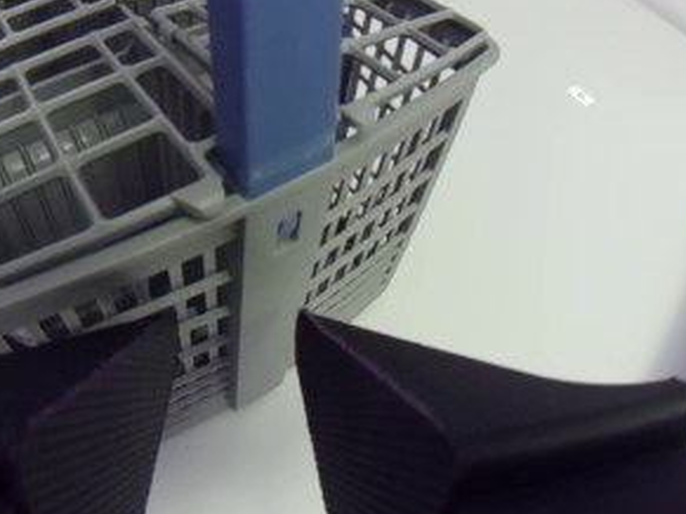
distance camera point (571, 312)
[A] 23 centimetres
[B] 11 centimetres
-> A
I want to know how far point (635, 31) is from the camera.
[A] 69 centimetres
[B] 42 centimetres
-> B
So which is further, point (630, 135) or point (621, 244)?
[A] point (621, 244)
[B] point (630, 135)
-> B
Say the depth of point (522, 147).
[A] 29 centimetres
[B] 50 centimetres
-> A
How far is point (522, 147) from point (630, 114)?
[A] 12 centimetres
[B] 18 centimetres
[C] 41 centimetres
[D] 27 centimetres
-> A
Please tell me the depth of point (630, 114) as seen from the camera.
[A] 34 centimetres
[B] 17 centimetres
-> A
